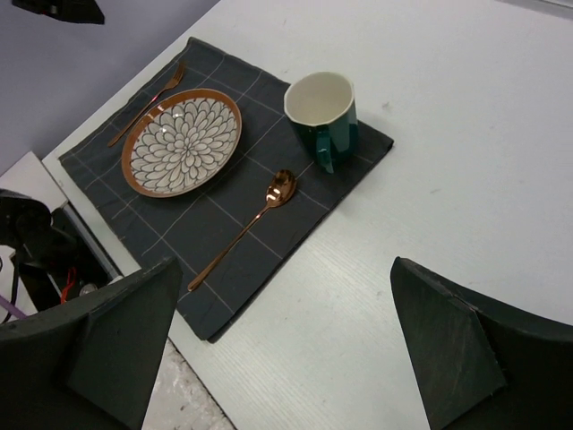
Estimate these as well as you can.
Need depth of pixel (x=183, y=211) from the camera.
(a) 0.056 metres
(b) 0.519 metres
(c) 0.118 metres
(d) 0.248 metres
b
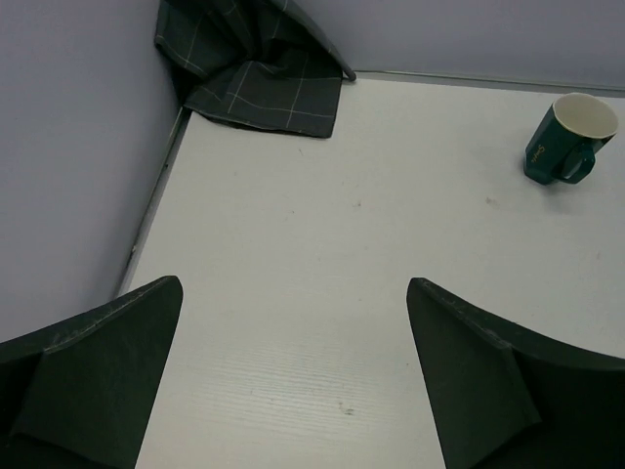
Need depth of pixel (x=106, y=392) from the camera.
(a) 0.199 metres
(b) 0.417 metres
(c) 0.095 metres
c
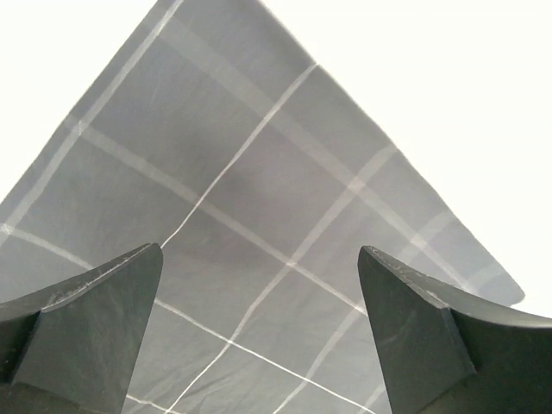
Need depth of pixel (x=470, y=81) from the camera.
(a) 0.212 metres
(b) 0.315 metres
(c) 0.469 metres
b
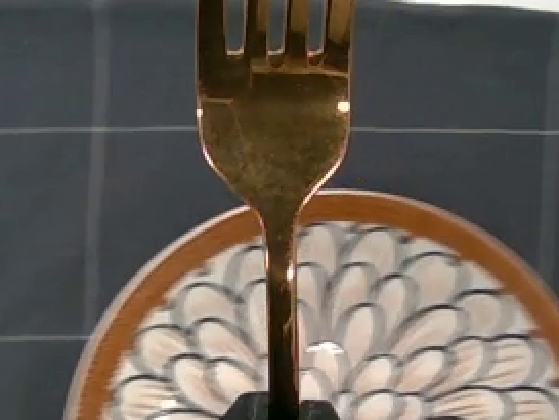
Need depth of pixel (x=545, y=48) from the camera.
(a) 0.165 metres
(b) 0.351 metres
b
